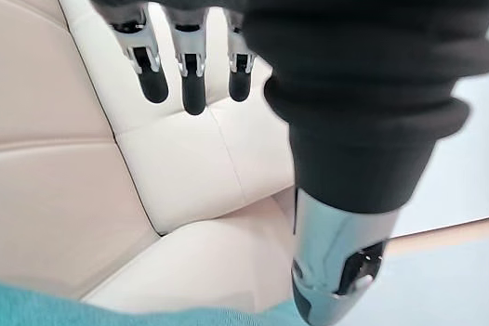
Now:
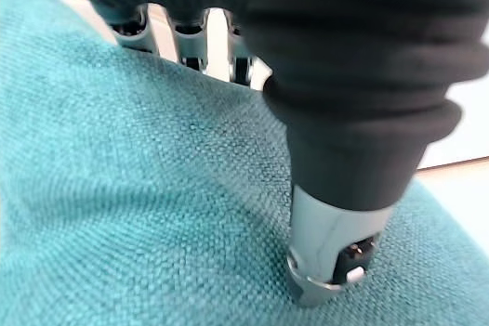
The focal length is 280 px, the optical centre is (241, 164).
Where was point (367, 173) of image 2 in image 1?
on the gripper
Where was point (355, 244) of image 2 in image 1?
on the gripper
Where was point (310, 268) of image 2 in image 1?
moved
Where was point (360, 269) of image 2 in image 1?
on the gripper
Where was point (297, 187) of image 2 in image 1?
on the gripper
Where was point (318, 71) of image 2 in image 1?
on the gripper
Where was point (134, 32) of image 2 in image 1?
on the gripper
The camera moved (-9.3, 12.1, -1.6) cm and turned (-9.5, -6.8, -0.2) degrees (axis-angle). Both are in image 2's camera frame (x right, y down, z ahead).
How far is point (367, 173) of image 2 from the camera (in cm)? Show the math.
Same point in image 1: it moves with the camera, so can't triangulate
Depth: about 6.1 cm
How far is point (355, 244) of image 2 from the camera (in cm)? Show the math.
Same point in image 1: it moves with the camera, so can't triangulate
Depth: about 7.4 cm
